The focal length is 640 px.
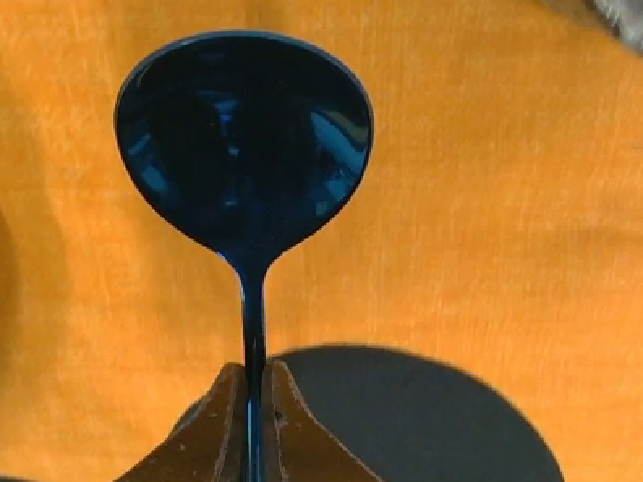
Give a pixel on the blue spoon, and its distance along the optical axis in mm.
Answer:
[243,136], 115 mm

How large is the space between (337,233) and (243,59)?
0.179 feet

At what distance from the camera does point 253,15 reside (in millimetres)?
129

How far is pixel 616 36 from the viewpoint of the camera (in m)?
0.103

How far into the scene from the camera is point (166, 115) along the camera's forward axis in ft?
0.367

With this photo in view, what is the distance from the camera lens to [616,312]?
0.564ft

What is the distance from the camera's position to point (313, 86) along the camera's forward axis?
0.114 meters

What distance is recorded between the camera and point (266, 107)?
11.3cm

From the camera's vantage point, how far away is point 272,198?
120 millimetres

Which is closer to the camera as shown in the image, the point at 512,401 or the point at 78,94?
the point at 78,94

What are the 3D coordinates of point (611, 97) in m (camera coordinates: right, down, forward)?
(0.063, -0.031, 0.146)

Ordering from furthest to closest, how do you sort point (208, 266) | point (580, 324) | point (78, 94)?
1. point (580, 324)
2. point (208, 266)
3. point (78, 94)

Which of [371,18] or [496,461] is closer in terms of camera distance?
[371,18]

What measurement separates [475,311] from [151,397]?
0.089m

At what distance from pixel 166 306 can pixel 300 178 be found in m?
0.057

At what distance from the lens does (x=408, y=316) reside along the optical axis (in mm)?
165

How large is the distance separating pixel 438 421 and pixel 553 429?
0.035m

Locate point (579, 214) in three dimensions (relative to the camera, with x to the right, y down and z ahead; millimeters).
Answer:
(62, -6, 160)
